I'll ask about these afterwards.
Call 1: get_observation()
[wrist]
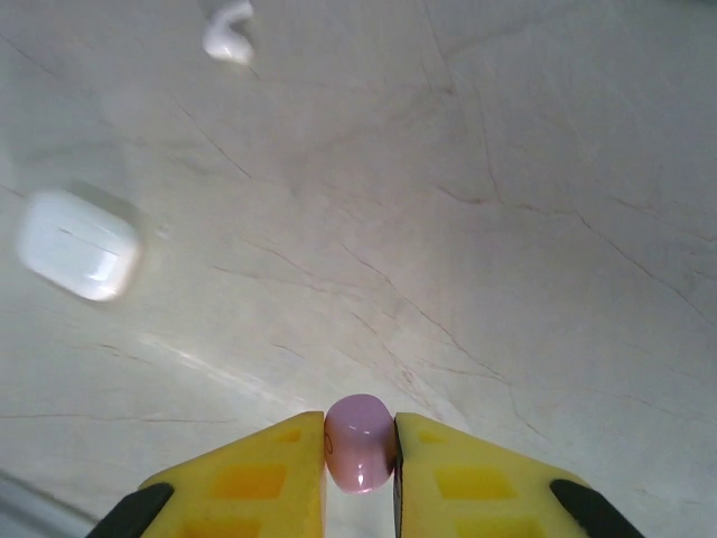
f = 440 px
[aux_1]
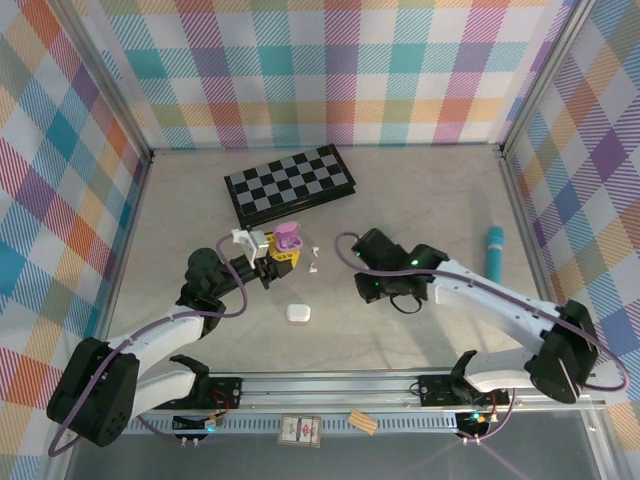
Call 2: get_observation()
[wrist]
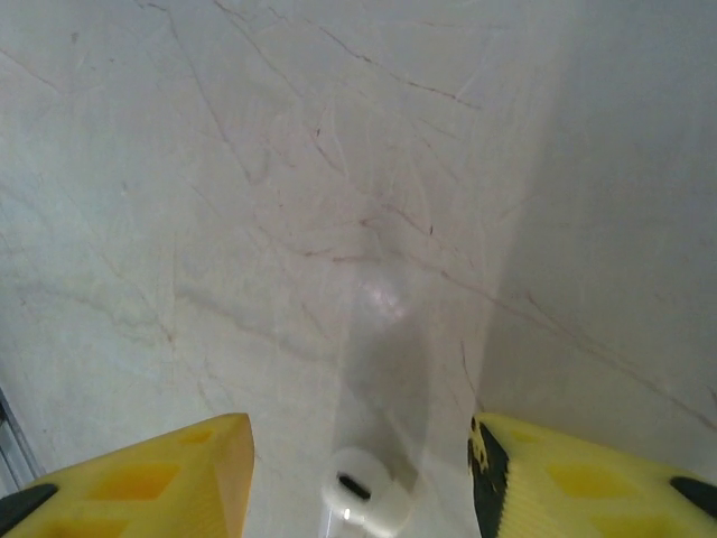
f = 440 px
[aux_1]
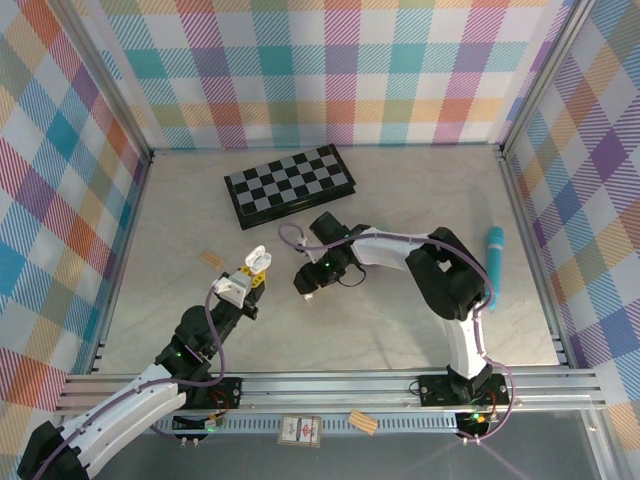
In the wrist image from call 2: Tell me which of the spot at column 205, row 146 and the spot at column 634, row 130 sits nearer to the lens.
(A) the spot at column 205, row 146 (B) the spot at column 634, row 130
B
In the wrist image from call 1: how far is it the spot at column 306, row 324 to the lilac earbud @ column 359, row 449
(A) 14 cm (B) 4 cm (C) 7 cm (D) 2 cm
A
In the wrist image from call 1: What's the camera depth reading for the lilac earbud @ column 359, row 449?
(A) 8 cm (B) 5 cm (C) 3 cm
A
